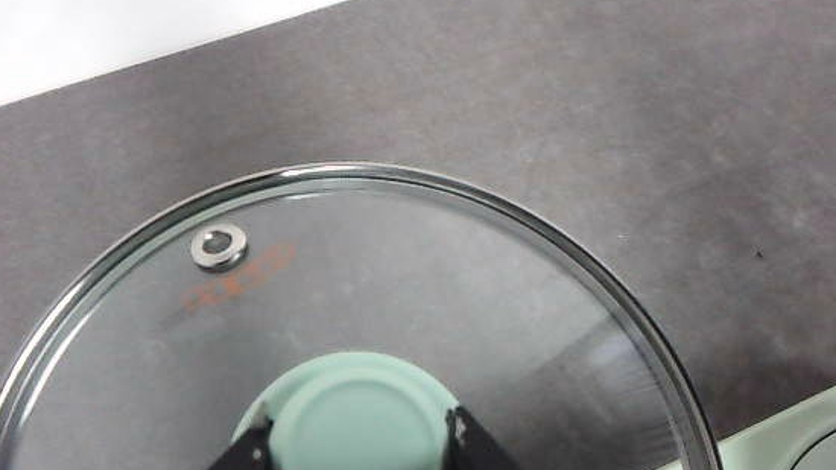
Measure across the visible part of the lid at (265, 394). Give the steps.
Actual size ≈ 15.5 cm
Edges: (0, 394), (692, 394)
Size in the image = 692 - 0 = 692 px
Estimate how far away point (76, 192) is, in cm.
44.0
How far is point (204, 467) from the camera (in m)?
0.179
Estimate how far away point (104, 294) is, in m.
0.163
